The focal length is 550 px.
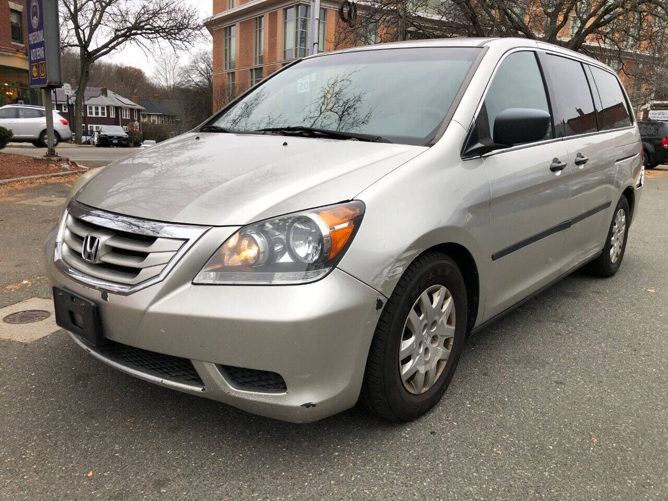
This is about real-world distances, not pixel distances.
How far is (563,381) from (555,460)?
77 cm

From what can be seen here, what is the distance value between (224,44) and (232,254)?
4925 centimetres

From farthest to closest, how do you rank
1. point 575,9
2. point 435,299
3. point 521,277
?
1. point 575,9
2. point 521,277
3. point 435,299

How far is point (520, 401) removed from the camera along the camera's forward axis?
105 inches

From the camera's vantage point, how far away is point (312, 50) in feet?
51.0

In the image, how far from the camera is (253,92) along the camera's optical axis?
11.9 feet

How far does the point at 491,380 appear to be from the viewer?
2.87 m

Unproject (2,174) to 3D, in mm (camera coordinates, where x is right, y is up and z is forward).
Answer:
(-5570, 1275, 9320)

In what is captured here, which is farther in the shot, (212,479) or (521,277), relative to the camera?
(521,277)

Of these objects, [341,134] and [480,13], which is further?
[480,13]

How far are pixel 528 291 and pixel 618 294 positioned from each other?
1718 mm

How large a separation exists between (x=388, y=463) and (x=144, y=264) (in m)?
1.19

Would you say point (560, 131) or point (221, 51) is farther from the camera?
point (221, 51)

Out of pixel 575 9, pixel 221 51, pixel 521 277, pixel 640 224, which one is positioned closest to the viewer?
pixel 521 277

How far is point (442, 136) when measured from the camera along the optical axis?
250 cm

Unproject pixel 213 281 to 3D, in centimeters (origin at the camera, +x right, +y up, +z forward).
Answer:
(-42, -11, 193)

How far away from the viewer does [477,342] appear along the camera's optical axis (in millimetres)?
3357

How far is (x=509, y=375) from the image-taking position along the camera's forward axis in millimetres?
2934

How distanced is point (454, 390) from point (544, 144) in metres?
1.49

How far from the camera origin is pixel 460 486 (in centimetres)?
203

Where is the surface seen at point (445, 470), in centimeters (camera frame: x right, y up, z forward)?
(42, -84, 211)

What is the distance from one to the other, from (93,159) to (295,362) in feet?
50.7

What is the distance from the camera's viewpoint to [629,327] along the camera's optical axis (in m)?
3.70
